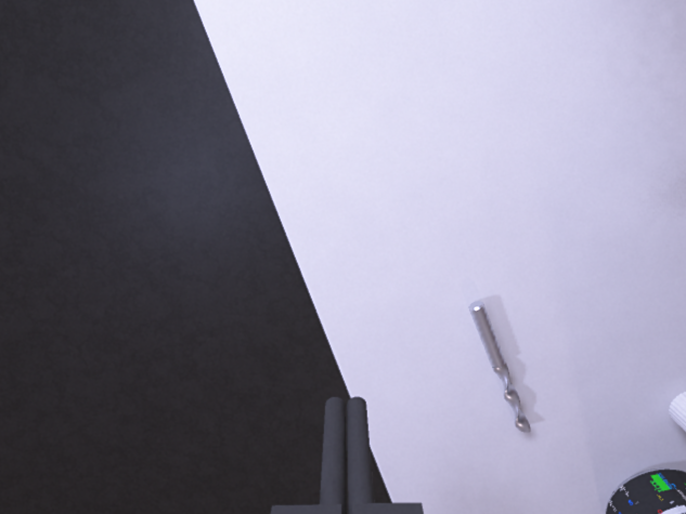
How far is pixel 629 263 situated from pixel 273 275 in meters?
1.04

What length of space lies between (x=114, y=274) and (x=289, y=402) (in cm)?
62.9

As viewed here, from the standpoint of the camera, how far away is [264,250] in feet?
3.93

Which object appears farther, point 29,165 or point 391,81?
point 29,165

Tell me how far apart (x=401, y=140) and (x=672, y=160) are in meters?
0.14

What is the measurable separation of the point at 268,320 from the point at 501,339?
1061 mm

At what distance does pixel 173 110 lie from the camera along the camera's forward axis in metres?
1.08

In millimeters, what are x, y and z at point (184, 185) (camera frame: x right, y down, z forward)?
(-409, -185, 1143)

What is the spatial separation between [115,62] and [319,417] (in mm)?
1116

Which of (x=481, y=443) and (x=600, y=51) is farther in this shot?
(x=481, y=443)

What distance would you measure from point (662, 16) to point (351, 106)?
0.15 m

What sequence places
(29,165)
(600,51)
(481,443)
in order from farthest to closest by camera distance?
(29,165) → (481,443) → (600,51)

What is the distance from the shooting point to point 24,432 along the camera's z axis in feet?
4.57

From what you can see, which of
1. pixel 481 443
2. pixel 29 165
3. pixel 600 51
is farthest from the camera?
pixel 29 165

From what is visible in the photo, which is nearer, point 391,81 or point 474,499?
point 391,81

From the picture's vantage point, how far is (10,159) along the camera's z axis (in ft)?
3.68

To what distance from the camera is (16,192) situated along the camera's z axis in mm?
1149

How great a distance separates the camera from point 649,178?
0.753 ft

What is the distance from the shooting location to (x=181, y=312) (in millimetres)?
1258

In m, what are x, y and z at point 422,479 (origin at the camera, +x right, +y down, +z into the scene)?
(0.053, 0.148, 0.293)

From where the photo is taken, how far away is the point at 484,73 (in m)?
0.21

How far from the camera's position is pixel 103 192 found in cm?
114.9

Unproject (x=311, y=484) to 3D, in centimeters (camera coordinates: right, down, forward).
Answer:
(-10.4, 75.1, 145.7)
